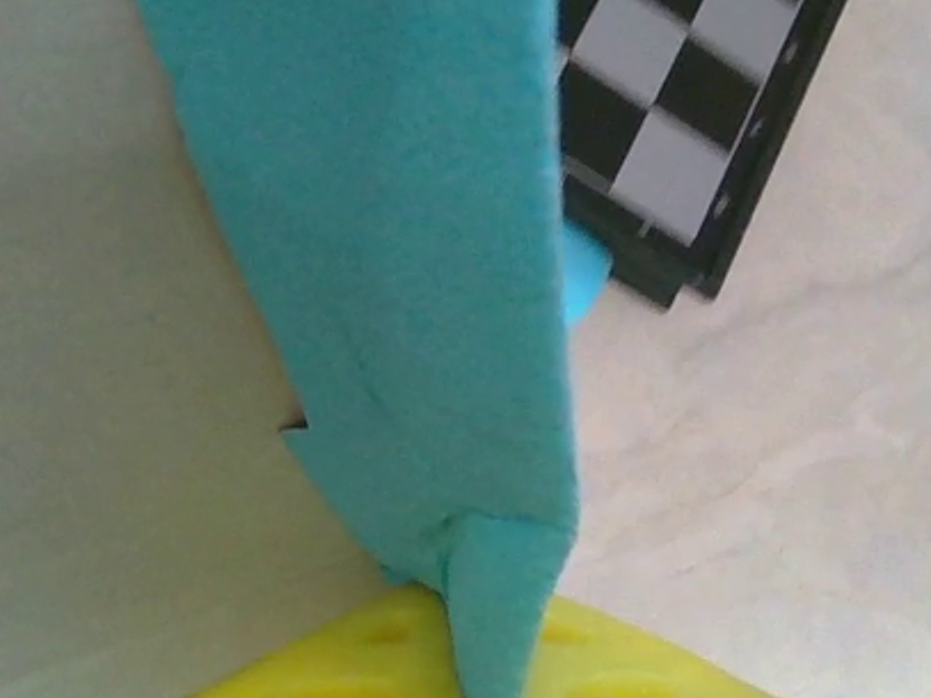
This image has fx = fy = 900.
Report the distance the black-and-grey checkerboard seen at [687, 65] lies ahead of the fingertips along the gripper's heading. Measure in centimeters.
31.0
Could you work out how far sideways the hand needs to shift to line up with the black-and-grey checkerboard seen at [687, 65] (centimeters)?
right 9.2
